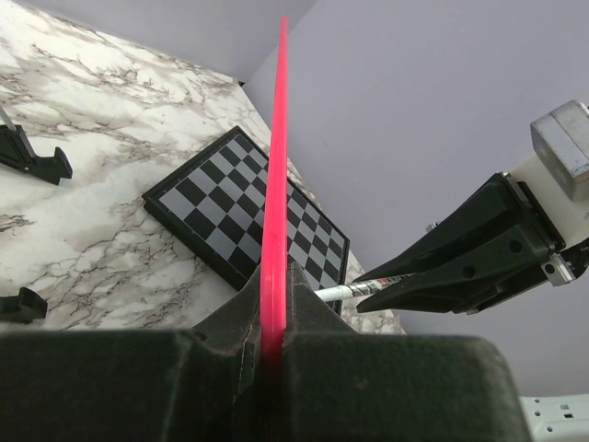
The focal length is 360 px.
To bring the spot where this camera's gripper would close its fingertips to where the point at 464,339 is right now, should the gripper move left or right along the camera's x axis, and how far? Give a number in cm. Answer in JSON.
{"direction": "right", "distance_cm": 2.3}

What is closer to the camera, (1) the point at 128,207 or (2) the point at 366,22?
(1) the point at 128,207

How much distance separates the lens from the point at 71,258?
320 mm

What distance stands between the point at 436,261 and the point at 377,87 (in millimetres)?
586

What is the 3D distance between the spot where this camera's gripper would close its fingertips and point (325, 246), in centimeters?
49.9

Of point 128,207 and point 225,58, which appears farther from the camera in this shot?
point 225,58

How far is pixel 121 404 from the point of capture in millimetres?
31

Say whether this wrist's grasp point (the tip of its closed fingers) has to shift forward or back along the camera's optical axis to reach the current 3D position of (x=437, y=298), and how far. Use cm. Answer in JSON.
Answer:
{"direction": "forward", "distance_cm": 11.5}

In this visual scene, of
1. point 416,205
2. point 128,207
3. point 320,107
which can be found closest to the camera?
point 128,207

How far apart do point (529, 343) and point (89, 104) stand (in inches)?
32.31

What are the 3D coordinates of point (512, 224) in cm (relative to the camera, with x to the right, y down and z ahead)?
(13.5, -0.1, 22.4)

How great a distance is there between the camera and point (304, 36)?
0.81 metres

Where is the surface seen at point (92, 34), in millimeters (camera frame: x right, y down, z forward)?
(-307, -286, 534)

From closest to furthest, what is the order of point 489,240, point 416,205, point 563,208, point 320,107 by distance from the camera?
point 563,208 < point 489,240 < point 416,205 < point 320,107

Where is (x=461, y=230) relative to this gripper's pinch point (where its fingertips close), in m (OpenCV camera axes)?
(0.116, -0.015, 0.089)

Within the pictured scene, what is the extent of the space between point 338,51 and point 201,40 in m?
0.29

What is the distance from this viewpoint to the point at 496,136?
654 mm

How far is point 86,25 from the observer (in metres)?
0.53

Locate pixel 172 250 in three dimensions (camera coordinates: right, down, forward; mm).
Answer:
(-142, 28, 411)

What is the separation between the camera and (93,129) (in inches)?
16.82

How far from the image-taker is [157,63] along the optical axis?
2.054ft

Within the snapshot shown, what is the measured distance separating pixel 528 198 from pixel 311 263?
1.244 ft

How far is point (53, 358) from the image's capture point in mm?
33

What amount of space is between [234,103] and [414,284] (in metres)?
0.63

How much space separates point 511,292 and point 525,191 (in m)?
0.07

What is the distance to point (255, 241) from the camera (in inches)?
19.65

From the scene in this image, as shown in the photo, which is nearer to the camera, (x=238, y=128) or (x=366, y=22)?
(x=238, y=128)
